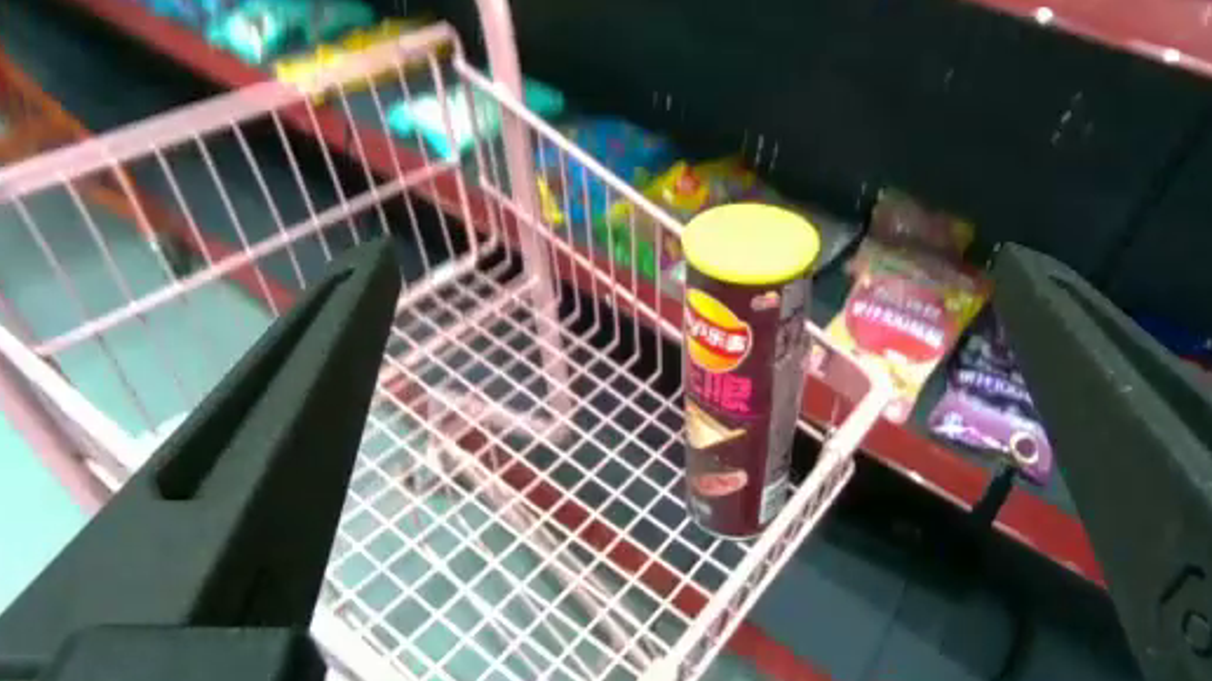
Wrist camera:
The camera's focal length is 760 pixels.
(1) More than 7 inches wide: is that true of the yellow lid near <750, 243>? Answer yes or no.
Solution: No
(2) What's the depth of the yellow lid near <750, 243> in this frame (inches)?
Solution: 15.3 inches
